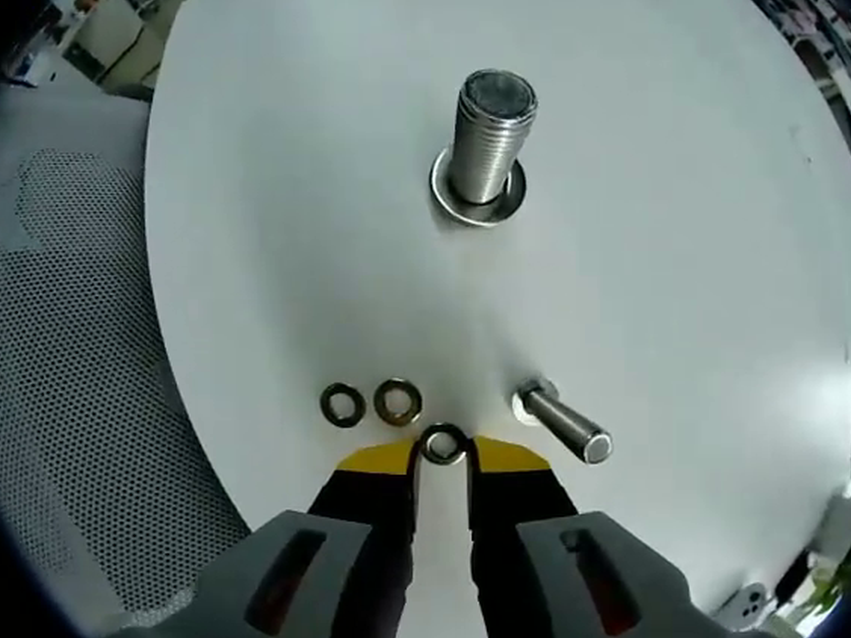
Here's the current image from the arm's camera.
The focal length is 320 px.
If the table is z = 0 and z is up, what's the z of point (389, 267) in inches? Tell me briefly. It's 0.0 inches up.
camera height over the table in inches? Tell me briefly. The camera is at 5.0 inches.
